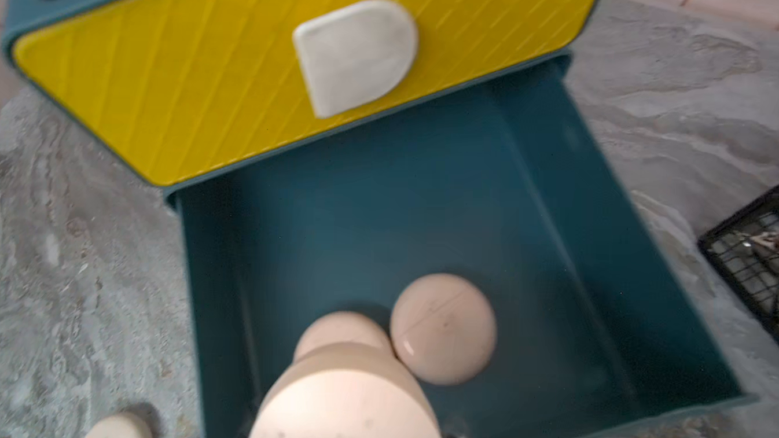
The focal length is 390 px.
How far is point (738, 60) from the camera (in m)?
0.32
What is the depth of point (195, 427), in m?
0.28
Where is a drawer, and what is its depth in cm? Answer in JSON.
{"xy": [168, 62], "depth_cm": 11.3}
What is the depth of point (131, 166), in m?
0.14
